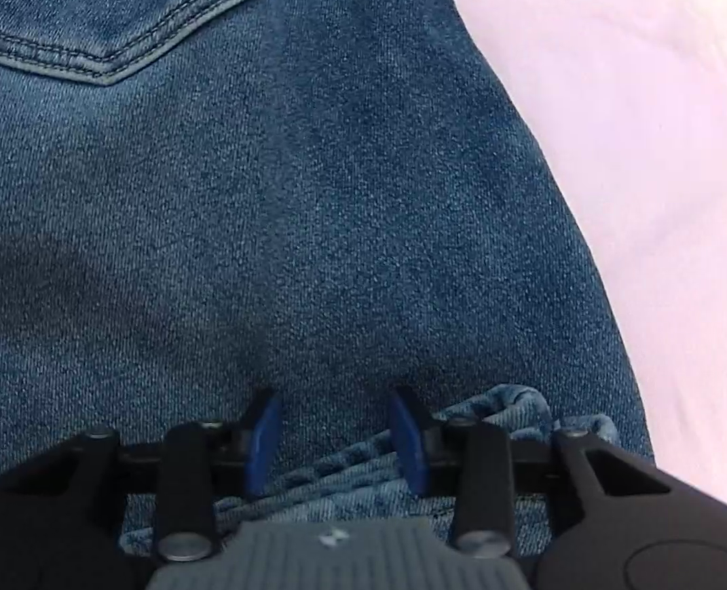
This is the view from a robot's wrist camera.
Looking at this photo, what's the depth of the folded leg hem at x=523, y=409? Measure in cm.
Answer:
The folded leg hem at x=523, y=409 appears at a camera distance of 12.7cm.
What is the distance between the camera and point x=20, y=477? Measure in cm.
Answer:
Seen from the camera, point x=20, y=477 lies at a depth of 6.5cm.
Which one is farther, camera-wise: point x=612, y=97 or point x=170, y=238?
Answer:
Between point x=170, y=238 and point x=612, y=97, the one that lies farther from the camera is point x=612, y=97.
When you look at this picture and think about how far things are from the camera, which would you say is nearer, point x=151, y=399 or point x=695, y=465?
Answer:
Out of point x=151, y=399 and point x=695, y=465, closest to the camera is point x=151, y=399.
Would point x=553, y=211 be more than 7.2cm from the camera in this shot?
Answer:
Yep.
